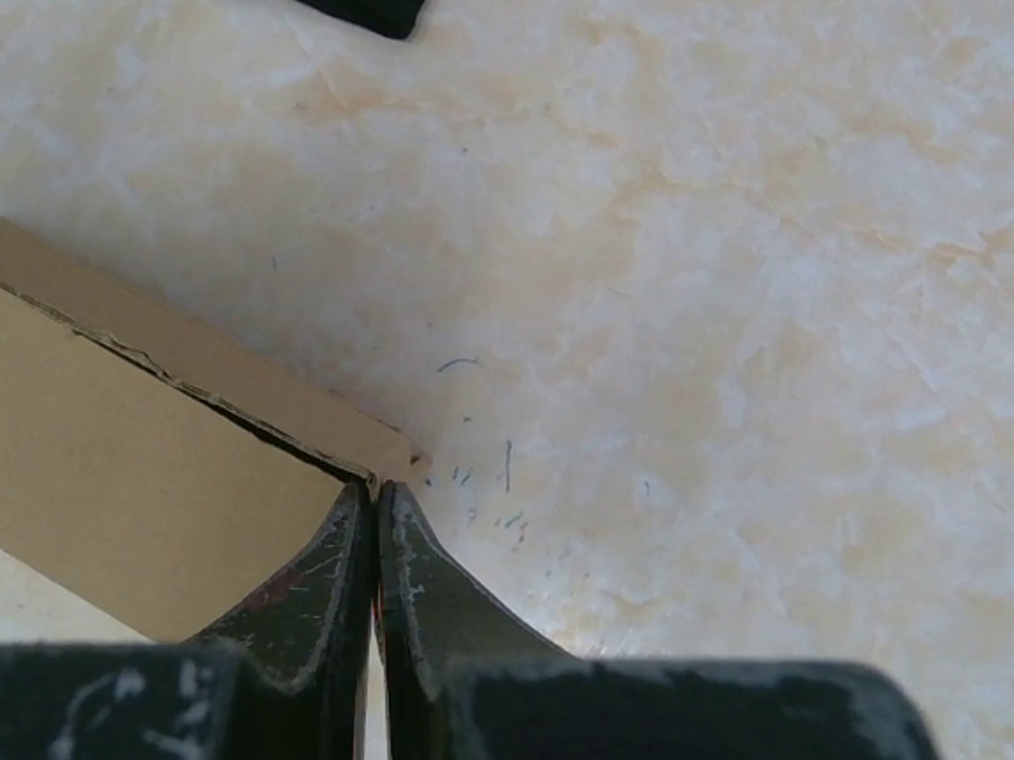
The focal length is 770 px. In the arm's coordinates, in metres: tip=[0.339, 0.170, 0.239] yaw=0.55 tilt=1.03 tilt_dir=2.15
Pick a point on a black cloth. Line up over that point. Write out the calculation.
Black cloth: at (389, 0)
Where the gripper would land: (410, 507)
Error right in the image ≈ -0.008 m
Error up in the image ≈ 0.251 m
Image right, in the arm's axes = (cos(yaw), sin(yaw)) = (cos(0.55), sin(0.55)) = (0.853, 0.523)
Image up, in the arm's axes = (-sin(yaw), cos(yaw)) = (-0.523, 0.853)
Move = error right · image right + error up · image up = -0.008 · (0.853, 0.523) + 0.251 · (-0.523, 0.853) = (-0.138, 0.210) m
New position = tip + move = (0.339, 0.170) + (-0.138, 0.210) = (0.201, 0.380) m
Length of the move = √((-0.138)² + 0.210²) = 0.251 m
Already lined up (within 0.02 m)? 0.251 ≥ 0.02, so no
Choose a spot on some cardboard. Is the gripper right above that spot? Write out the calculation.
Cardboard: at (80, 423)
Where the gripper would land: (410, 507)
Error right in the image ≈ -0.075 m
Error up in the image ≈ 0.019 m
Image right, in the arm's axes = (cos(yaw), sin(yaw)) = (cos(0.55), sin(0.55)) = (0.853, 0.523)
Image up, in the arm's axes = (-sin(yaw), cos(yaw)) = (-0.523, 0.853)
Move = error right · image right + error up · image up = -0.075 · (0.853, 0.523) + 0.019 · (-0.523, 0.853) = (-0.074, -0.023) m
New position = tip + move = (0.339, 0.170) + (-0.074, -0.023) = (0.265, 0.147) m
Length of the move = √((-0.074)² + (-0.023)²) = 0.077 m
Lined up (within 0.02 m)? 0.077 ≥ 0.02, so no
